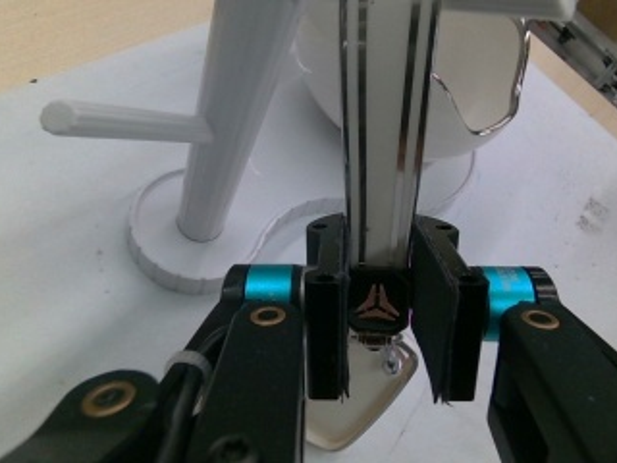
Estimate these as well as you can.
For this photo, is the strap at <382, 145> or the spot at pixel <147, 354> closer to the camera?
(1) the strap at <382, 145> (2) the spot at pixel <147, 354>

(1)

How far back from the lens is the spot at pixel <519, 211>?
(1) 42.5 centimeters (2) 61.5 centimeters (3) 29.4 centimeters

(3)

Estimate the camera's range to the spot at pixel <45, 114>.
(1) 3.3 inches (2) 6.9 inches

(1)

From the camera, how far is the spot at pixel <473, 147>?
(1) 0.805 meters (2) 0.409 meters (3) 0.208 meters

(3)

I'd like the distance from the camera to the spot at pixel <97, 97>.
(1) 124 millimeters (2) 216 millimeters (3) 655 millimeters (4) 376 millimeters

(2)

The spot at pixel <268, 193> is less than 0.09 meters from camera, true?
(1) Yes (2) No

(2)

